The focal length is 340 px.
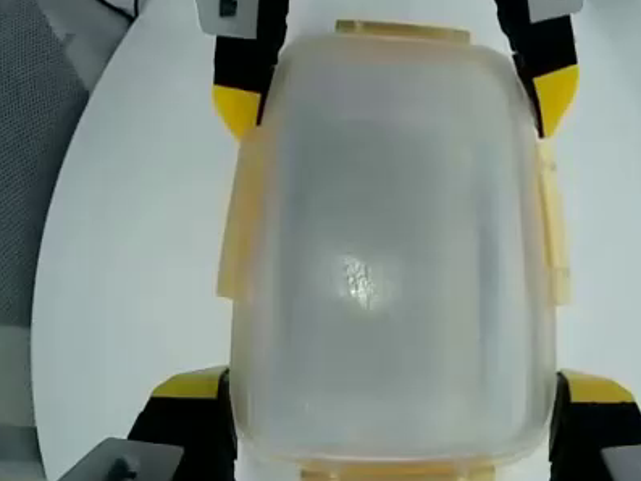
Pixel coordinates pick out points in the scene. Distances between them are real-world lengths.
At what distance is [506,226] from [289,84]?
109 mm

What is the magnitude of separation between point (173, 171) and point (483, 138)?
7.21 inches

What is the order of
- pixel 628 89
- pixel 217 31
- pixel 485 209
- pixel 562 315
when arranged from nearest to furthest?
pixel 217 31 < pixel 485 209 < pixel 562 315 < pixel 628 89

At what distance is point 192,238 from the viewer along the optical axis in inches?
7.62

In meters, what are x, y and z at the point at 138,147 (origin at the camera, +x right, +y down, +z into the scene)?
(-0.135, -0.064, 0.217)

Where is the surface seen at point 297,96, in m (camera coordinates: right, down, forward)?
(-0.012, -0.062, 0.139)

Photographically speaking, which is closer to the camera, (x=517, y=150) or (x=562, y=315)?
(x=517, y=150)

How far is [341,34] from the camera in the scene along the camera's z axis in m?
0.141

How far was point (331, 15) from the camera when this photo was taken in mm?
230

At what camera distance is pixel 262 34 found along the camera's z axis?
0.100 metres

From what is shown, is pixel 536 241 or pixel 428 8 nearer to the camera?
pixel 536 241

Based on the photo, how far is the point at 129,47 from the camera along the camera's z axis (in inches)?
9.96

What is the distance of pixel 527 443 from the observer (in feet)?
0.291

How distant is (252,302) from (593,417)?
0.380ft

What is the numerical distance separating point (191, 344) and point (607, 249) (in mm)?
261

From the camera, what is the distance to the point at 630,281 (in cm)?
15.3

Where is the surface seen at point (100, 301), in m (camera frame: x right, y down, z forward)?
(-0.149, 0.041, 0.192)

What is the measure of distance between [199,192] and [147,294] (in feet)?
0.229

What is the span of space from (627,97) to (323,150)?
278mm

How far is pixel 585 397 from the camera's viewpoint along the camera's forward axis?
6.8cm

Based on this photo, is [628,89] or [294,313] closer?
[294,313]

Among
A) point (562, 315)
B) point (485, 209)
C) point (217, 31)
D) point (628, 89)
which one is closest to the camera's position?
point (217, 31)

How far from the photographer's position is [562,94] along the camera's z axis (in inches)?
3.80
